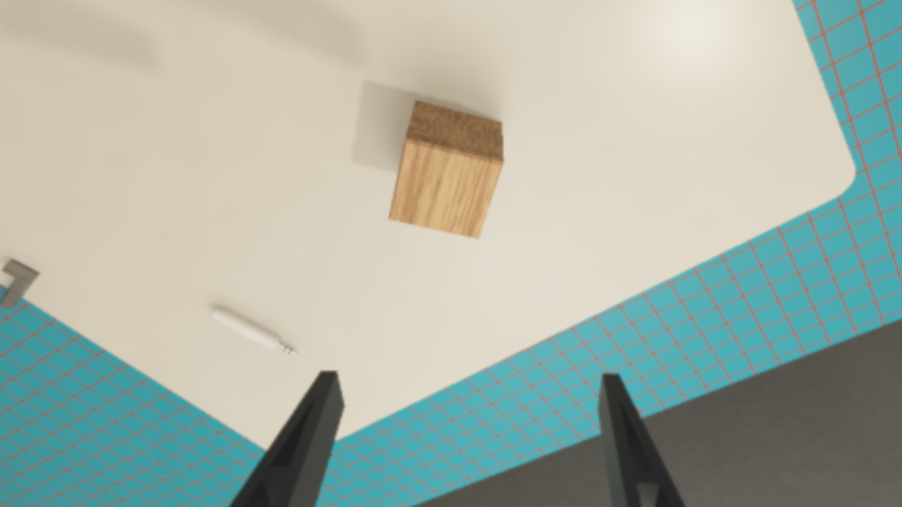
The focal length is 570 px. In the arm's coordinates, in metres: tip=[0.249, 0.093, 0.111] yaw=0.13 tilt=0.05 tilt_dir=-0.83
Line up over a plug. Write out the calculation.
Plug: pixel (249, 330)
Where the gripper would land: (477, 175)
Gap right in the image ~ -0.140 m
Gap up in the image ~ -0.124 m
Image right, in the arm's axes = (cos(yaw), sin(yaw)) = (cos(0.13), sin(0.13)) = (0.992, 0.130)
Image up, in the arm's axes = (-sin(yaw), cos(yaw)) = (-0.130, 0.992)
Move = gap right * image right + gap up * image up = -0.140 * (0.992, 0.130) + (-0.124) * (-0.130, 0.992) = (-0.123, -0.141) m
Goal = tip + move = (0.249, 0.093) + (-0.123, -0.141) = (0.126, -0.048) m
Length of the move = sqrt((-0.123)**2 + (-0.141)**2) = 0.187 m
Lined up before the move (within 0.02 m)? 0.187 >= 0.02, so no
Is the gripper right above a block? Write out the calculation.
Block: pixel (448, 171)
Where the gripper would land: (477, 175)
Gap right in the image ~ -0.012 m
Gap up in the image ~ 0.003 m
Image right, in the arm's axes = (cos(yaw), sin(yaw)) = (cos(0.13), sin(0.13)) = (0.992, 0.130)
Image up, in the arm's axes = (-sin(yaw), cos(yaw)) = (-0.130, 0.992)
Move = gap right * image right + gap up * image up = -0.012 * (0.992, 0.130) + 0.003 * (-0.130, 0.992) = (-0.012, 0.001) m
Goal = tip + move = (0.249, 0.093) + (-0.012, 0.001) = (0.237, 0.094) m
Length of the move = sqrt((-0.012)**2 + 0.001**2) = 0.012 m
Lined up (within 0.02 m)? 0.012 < 0.02, so yes
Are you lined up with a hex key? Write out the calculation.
Hex key: pixel (19, 283)
Where the gripper would land: (477, 175)
Gap right in the image ~ -0.258 m
Gap up in the image ~ -0.085 m
Image right, in the arm's axes = (cos(yaw), sin(yaw)) = (cos(0.13), sin(0.13)) = (0.992, 0.130)
Image up, in the arm's axes = (-sin(yaw), cos(yaw)) = (-0.130, 0.992)
Move = gap right * image right + gap up * image up = -0.258 * (0.992, 0.130) + (-0.085) * (-0.130, 0.992) = (-0.245, -0.118) m
Goal = tip + move = (0.249, 0.093) + (-0.245, -0.118) = (0.004, -0.025) m
Length of the move = sqrt((-0.245)**2 + (-0.118)**2) = 0.272 m
Lined up (within 0.02 m)? 0.272 >= 0.02, so no
